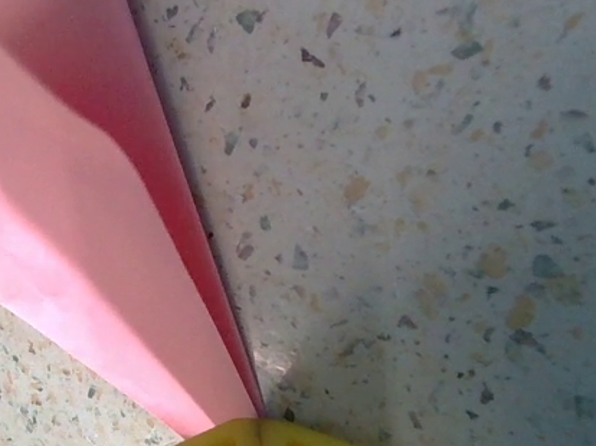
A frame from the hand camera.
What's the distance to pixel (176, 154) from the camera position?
0.092 m
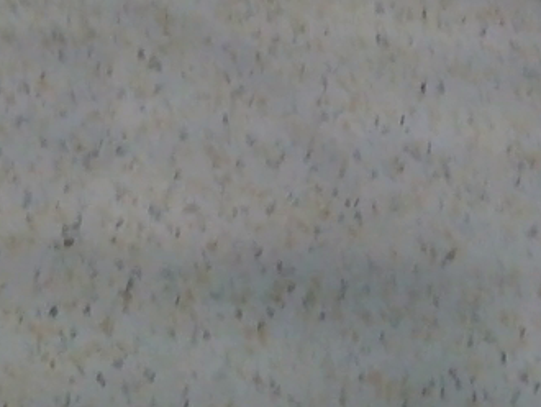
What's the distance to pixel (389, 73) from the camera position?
0.228 m
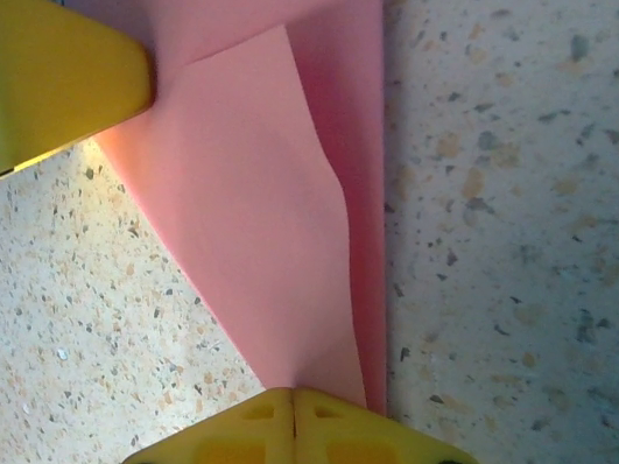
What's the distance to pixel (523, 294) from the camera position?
0.069 m
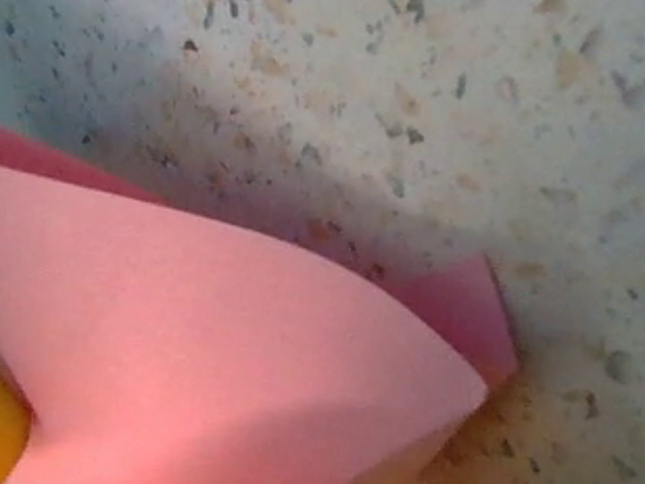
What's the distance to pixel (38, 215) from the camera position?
0.100 m
